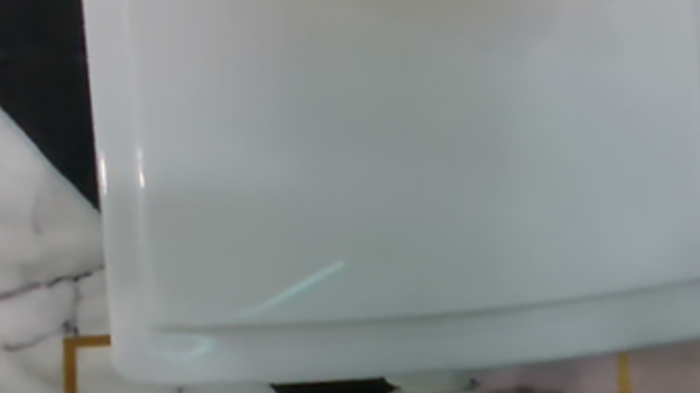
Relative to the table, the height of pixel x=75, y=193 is 0 millimetres.
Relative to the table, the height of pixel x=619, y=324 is 195 millimetres.
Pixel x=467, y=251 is 198 millimetres above the table.
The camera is 435 millimetres above the table.
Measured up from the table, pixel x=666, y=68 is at 198 millimetres.
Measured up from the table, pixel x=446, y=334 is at 196 millimetres.
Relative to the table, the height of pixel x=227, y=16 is 199 millimetres.
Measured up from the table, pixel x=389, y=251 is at 198 millimetres.
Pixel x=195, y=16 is 199 millimetres above the table.
